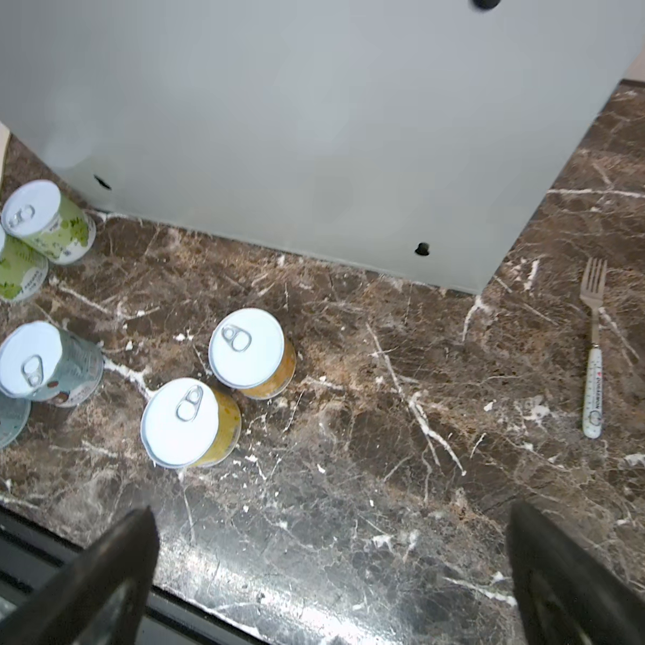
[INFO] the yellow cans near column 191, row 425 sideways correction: 4.9 in left.
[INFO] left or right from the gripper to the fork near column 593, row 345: Right.
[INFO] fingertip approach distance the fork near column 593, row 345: 9.9 in.
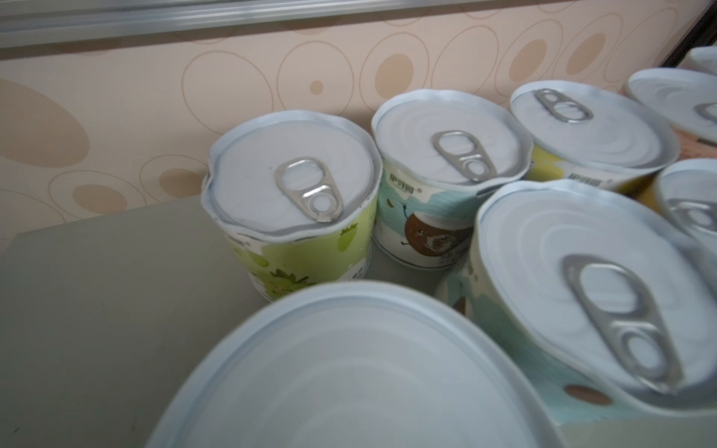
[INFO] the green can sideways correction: 0.8 in left.
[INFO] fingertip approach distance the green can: 1.0 in.
